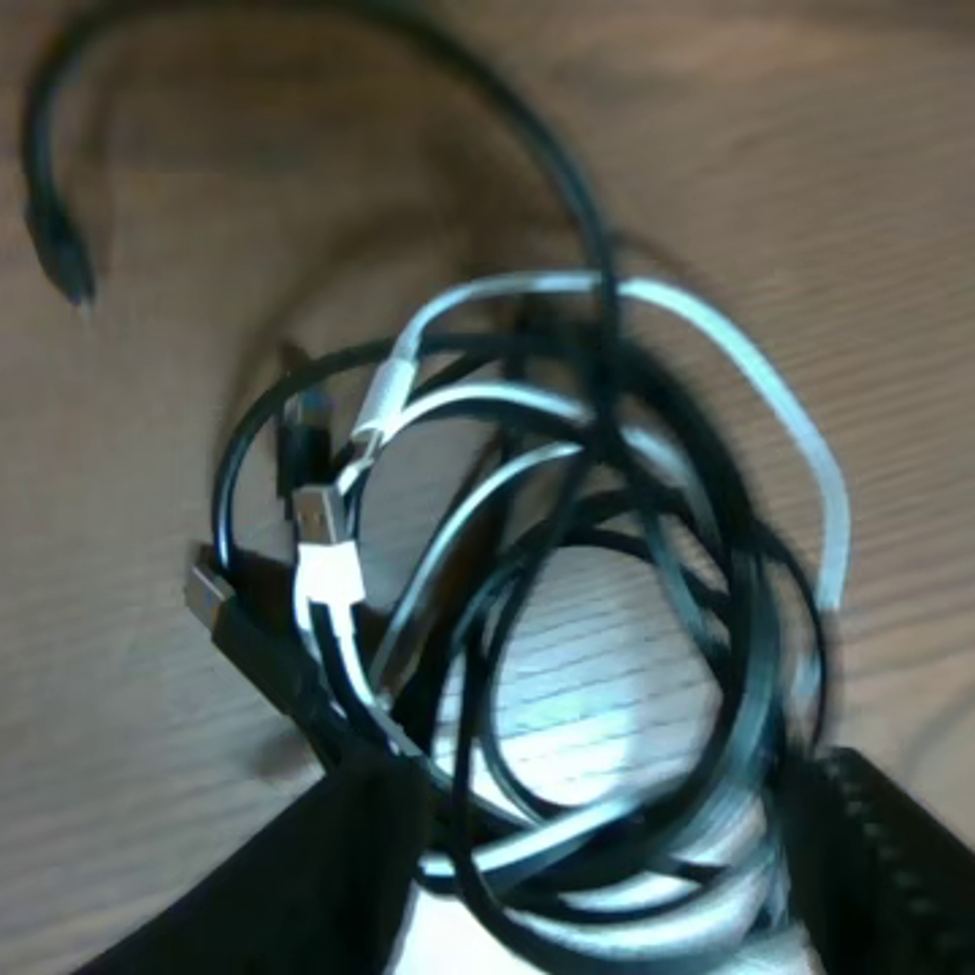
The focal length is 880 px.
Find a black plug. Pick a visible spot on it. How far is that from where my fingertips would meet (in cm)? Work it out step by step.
Where the fingertips would meet: pixel (598, 800), depth: about 9.5 cm
Black plug: pixel (55, 239), depth: about 19.3 cm
Ahead = object depth - fingertip depth = 19.3 - 9.5 = 9.8 cm
Right of the fingertips: about -12.1 cm
Down from the fingertips: about -8.9 cm
Total distance = sqrt(ahead^2 + right^2 + down^2) = sqrt(9.8^2 + (-12.1)^2 + (-8.9)^2) = 17.9 cm
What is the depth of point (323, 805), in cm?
7.7
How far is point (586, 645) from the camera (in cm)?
23.8
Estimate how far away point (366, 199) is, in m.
0.21
